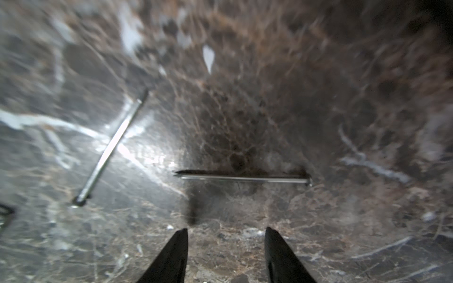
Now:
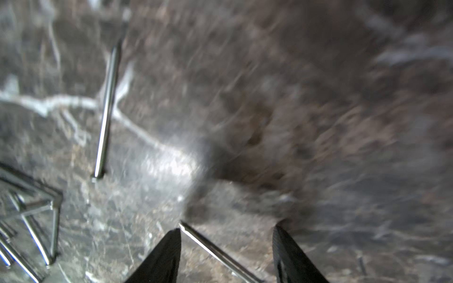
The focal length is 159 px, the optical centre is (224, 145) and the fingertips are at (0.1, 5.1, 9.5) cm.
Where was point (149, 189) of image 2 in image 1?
[138, 217]
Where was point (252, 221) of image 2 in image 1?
[230, 247]
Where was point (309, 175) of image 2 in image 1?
[281, 220]
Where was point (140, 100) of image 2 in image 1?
[153, 144]
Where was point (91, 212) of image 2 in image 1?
[55, 232]
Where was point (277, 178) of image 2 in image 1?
[258, 219]
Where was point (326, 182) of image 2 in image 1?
[291, 225]
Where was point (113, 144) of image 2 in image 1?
[109, 173]
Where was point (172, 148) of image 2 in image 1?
[174, 187]
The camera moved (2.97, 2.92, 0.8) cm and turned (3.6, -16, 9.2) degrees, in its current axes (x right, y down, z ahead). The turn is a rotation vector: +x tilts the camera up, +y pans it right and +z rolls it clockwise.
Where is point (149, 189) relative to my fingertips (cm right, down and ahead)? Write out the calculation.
In image 1: (138, 217)
Lens distortion: small
Corrected for the turn = (138, 217) rotated by (-3.6, 16, -9.2) degrees = (199, 231)
Parallax in x = 199 - 149 = 50 px
Pixels from centre = 199 - 224 = -25 px
Depth = (focal length * move right - pixels from centre * move ahead) / parallax = (159 * 2.97 - (-25) * 0.8) / 50 = (472.23 - (-20)) / 50 = 492.23 / 50 = 9.8 cm
Right of the camera = (x - centre x) * depth / focal length = (149 - 224) * 9.8 / 159 = -4.6 cm
Down from the camera = (y - centre y) * depth / focal length = (189 - 145) * 9.8 / 159 = 2.7 cm
Offset = (right, down, depth) - fingertips = (-4.6, 2.7, 9.8) - (0.1, 5.1, 9.5) = (-4.7, -2.4, 0.3) cm
Between the fingers? no
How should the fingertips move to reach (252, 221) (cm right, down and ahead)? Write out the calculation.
In image 1: (230, 247)
Lens distortion: small
Corrected for the turn = (230, 247) rotated by (-3.6, 16, -9.2) degrees = (297, 263)
Parallax in x = 297 - 252 = 45 px
Pixels from centre = 297 - 224 = 73 px
Depth = (focal length * move right - pixels from centre * move ahead) / parallax = (159 * 2.97 - 73 * 0.8) / 45 = (472.23 - 58.4) / 45 = 413.83 / 45 = 9.2 cm
Right of the camera ≈ 1.6 cm
Down from the camera ≈ 4.1 cm
Offset = (right, down, depth) - fingertips = (1.6, 4.1, 9.2) - (0.1, 5.1, 9.5) = (1.5, -1.0, -0.3) cm
Between the fingers? yes
